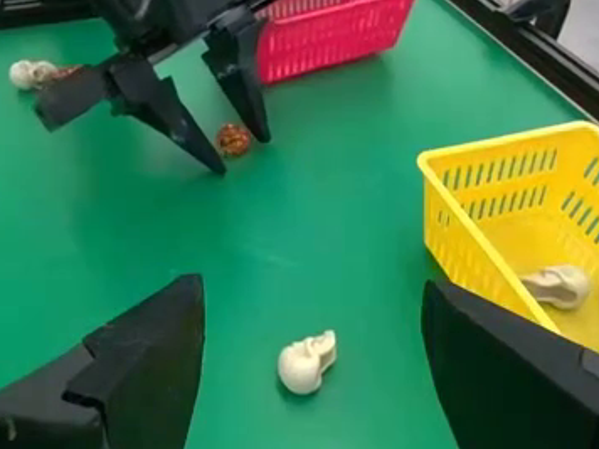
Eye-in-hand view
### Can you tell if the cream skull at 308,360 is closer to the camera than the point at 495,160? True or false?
true

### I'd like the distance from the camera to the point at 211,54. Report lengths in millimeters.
I'd say 375 mm.

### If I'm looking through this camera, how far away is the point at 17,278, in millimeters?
Approximately 289 mm.

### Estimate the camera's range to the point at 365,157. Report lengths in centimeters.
It's roughly 37.7 cm from the lens.

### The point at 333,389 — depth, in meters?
The depth is 0.254 m.

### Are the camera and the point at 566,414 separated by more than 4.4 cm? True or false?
true

